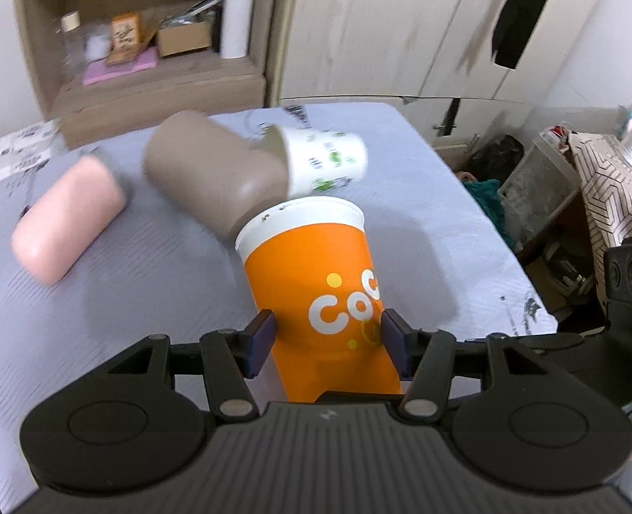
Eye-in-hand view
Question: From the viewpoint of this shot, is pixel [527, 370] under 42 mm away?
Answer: no

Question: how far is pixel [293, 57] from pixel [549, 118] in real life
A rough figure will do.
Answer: approx. 1142 mm

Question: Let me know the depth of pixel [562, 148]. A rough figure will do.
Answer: approx. 722 mm

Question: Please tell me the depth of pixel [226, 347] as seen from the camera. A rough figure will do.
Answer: approx. 91 mm

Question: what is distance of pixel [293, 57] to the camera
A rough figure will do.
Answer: approx. 516 mm

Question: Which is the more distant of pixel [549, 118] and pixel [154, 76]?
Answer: pixel [549, 118]

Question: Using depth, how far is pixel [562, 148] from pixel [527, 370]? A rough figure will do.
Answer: approx. 1034 mm

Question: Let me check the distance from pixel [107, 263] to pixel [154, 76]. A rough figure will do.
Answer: approx. 497 mm

